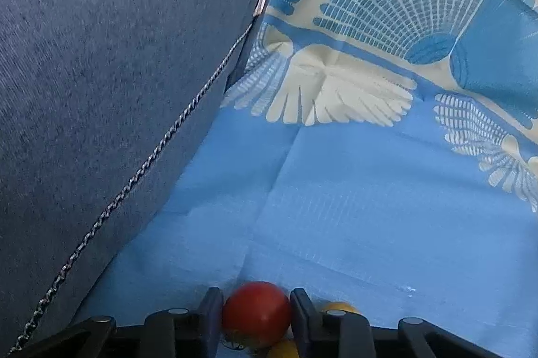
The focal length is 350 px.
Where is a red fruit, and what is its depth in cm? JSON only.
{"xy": [256, 314], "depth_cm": 14.2}
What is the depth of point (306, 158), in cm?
24.1
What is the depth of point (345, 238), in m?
0.212
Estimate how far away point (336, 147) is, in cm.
25.4
